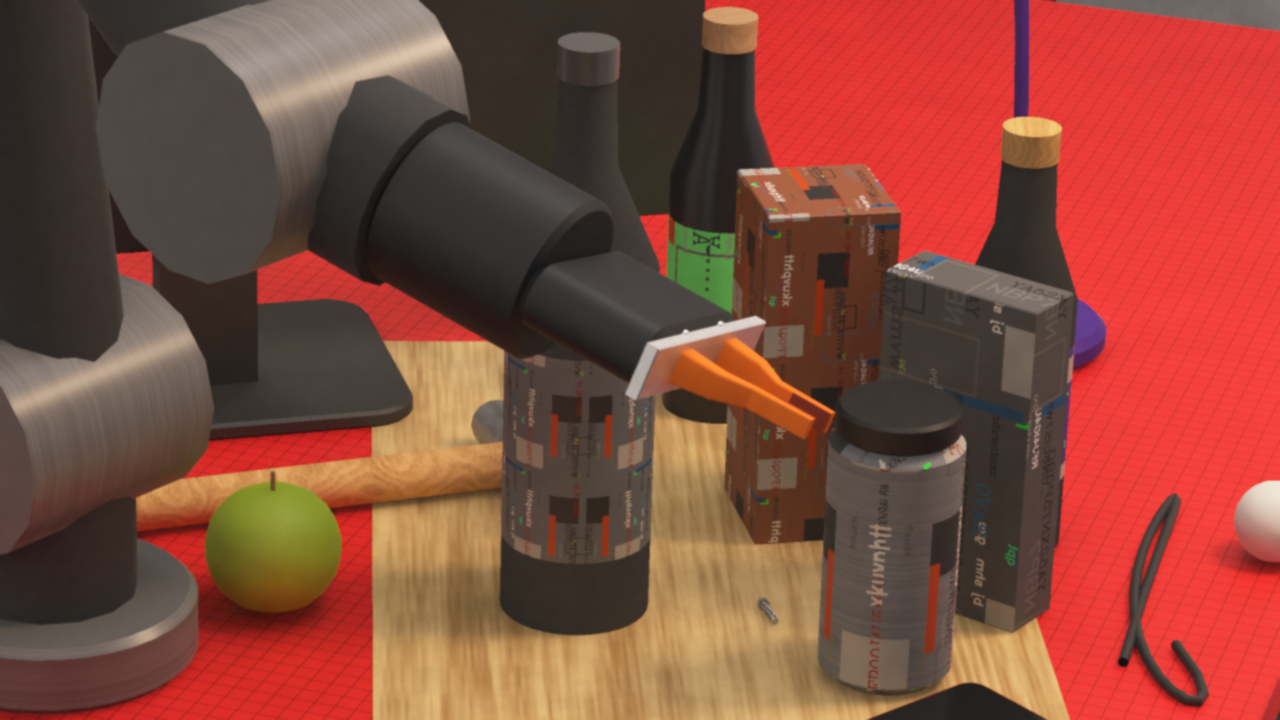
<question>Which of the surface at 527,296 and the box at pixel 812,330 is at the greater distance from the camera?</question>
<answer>box at pixel 812,330</answer>
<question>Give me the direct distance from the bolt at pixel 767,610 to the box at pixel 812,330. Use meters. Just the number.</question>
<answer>0.15</answer>
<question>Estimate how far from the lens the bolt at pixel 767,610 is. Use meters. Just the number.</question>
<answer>2.10</answer>
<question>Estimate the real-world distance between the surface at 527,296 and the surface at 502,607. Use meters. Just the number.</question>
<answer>0.44</answer>
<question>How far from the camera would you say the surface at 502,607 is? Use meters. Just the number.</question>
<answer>2.10</answer>
